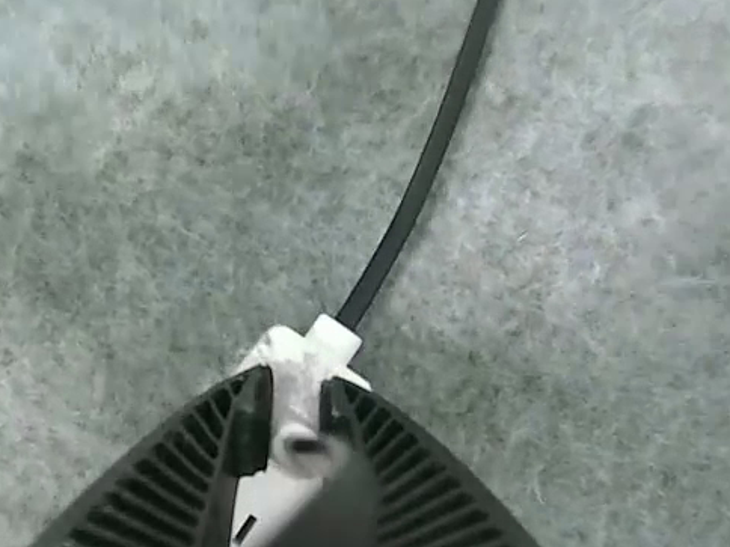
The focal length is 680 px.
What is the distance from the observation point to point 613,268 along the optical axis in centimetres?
15.6

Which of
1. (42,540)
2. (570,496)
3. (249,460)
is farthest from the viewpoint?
(570,496)

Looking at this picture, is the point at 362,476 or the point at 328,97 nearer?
the point at 362,476

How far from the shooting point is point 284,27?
0.541 feet

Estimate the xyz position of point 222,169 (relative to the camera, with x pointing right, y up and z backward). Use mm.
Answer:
(-34, 25, -162)

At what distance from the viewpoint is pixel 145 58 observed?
16.5 cm

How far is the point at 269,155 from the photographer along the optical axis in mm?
162

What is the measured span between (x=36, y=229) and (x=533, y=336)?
0.120 metres

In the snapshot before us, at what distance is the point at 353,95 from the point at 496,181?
0.130 ft

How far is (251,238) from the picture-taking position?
0.160 meters

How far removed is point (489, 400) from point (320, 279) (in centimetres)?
4.7

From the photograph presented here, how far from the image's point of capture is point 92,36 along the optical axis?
0.545 feet

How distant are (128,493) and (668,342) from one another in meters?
0.119

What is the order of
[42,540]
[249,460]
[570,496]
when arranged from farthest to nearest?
[570,496] → [249,460] → [42,540]

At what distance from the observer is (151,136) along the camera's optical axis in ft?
0.535

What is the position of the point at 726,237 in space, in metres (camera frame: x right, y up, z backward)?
(0.081, 0.008, -0.156)

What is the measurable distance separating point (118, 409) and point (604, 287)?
115 millimetres

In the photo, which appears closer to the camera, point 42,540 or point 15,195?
point 42,540

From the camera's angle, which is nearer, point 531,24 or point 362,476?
point 362,476

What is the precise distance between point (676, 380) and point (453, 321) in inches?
1.99

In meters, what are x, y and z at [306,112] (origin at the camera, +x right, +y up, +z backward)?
(-0.014, 0.038, -0.162)

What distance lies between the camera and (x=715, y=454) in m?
0.152

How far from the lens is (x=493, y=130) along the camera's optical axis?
160 mm
